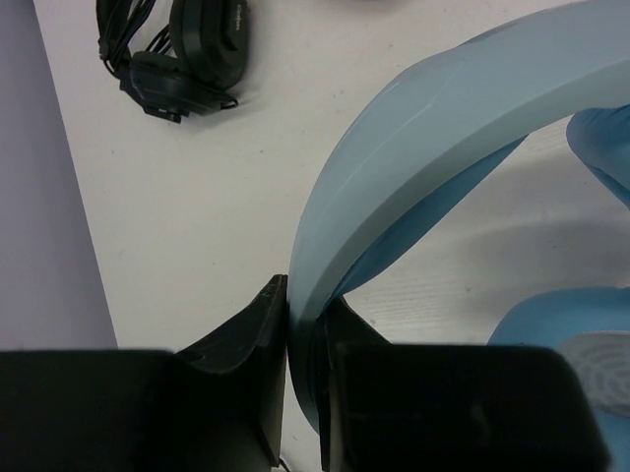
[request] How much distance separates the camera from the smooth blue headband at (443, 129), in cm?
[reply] 7.5 centimetres
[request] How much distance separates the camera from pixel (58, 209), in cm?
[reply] 50.5 centimetres
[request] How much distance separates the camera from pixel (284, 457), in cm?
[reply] 39.8 centimetres
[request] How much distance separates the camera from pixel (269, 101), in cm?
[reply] 35.8 centimetres
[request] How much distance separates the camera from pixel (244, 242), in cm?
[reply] 38.9 centimetres
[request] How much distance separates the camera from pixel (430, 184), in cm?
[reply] 7.7 centimetres
